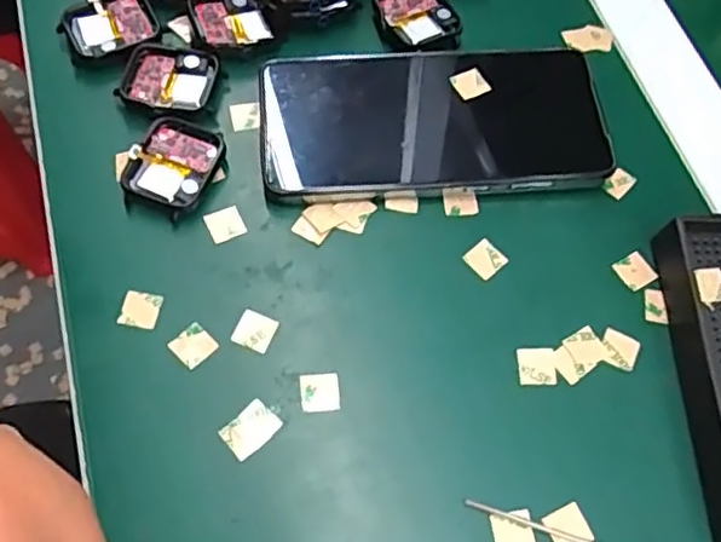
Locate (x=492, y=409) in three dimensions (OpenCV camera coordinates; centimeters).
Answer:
(5.4, 5.7, 28.7)

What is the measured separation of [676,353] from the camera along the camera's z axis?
0.300 m

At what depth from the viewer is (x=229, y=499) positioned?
0.875ft

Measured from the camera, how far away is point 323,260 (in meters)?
0.311

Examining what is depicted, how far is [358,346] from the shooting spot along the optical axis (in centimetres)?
29.4

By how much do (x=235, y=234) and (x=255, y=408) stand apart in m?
0.080

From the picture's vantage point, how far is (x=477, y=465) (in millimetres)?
276

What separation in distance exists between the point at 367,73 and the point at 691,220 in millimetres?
163

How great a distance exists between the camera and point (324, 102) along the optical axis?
33.3 cm

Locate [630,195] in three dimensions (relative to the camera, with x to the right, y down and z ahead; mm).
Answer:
(130, -36, 337)

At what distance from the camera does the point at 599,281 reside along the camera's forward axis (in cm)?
31.6

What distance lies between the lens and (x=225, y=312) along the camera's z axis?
0.295 m

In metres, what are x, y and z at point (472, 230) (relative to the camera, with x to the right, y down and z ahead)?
(0.052, -0.019, 0.322)

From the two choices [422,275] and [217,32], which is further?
[217,32]

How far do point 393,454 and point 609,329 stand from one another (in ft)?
0.360

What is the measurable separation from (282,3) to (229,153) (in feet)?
0.271

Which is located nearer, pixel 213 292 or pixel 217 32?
pixel 213 292

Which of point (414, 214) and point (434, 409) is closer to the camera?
point (434, 409)

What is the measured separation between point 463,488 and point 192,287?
14.0cm

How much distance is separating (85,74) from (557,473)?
11.26 inches

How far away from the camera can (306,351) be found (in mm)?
292
